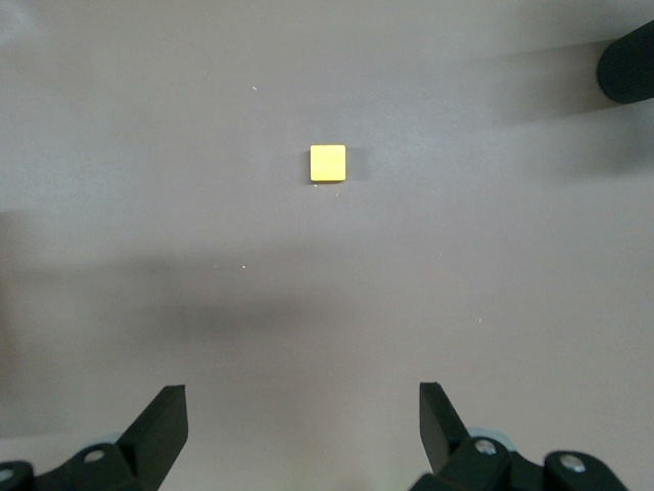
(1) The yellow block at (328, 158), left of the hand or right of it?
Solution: Should be right.
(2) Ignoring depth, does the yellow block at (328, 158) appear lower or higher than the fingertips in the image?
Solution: In the image, the yellow block at (328, 158) appears higher than the fingertips.
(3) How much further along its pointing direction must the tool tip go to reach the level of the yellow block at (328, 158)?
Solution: The yellow block at (328, 158) is 41.9 cm ahead.
